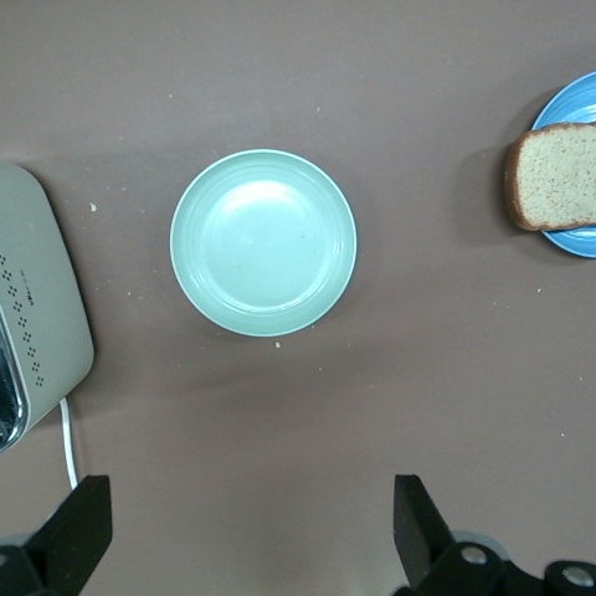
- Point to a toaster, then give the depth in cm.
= (20, 286), 40.1 cm
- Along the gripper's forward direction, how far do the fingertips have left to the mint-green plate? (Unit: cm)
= 37.6
